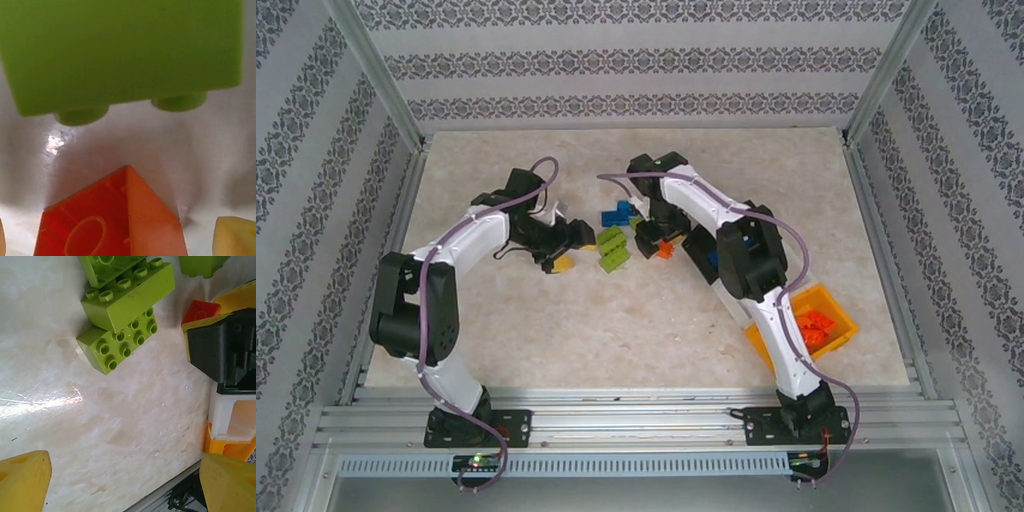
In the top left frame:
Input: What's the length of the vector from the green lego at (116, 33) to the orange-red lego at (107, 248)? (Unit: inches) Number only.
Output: 2.2
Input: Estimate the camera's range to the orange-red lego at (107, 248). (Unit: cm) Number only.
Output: 7.9
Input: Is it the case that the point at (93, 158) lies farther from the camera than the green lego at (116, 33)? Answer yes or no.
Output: yes
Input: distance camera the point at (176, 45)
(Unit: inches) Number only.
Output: 1.7
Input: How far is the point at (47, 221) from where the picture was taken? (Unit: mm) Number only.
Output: 97
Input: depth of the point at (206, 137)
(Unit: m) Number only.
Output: 0.090
